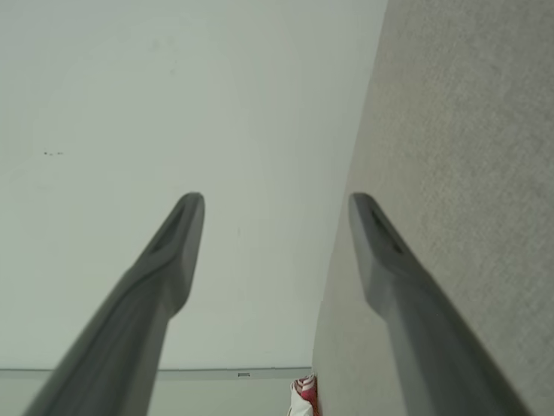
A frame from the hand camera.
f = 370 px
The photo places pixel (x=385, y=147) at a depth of 10.5 inches.
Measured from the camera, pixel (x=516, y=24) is 5.7 inches away.
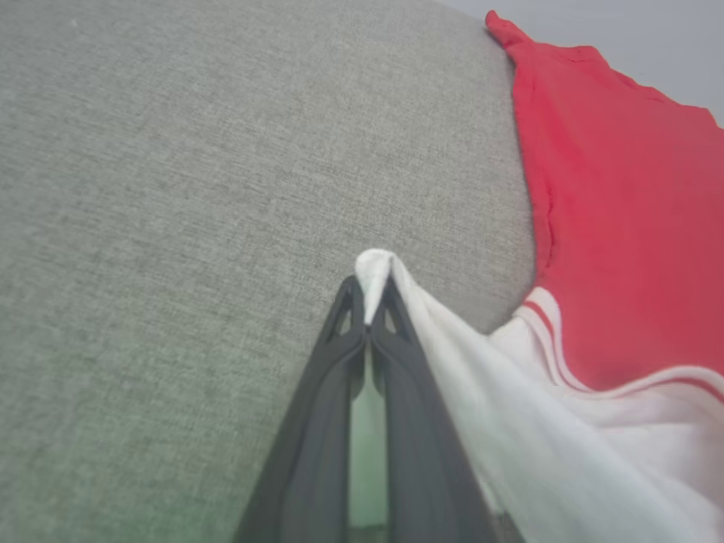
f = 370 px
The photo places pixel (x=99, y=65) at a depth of 5.9 inches.
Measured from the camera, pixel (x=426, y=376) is 2.8 inches away.
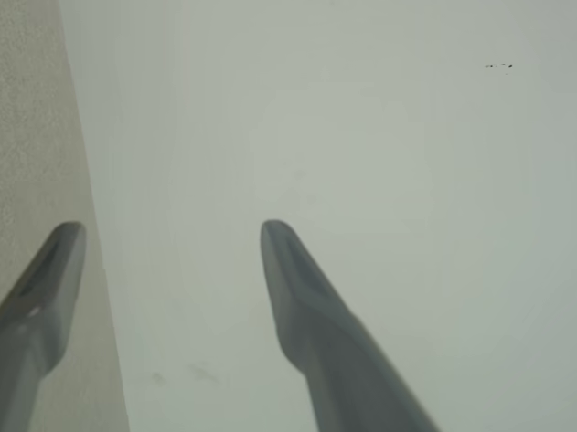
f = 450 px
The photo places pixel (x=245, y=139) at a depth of 25.6 inches.
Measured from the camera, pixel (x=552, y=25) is 24.5 inches away.
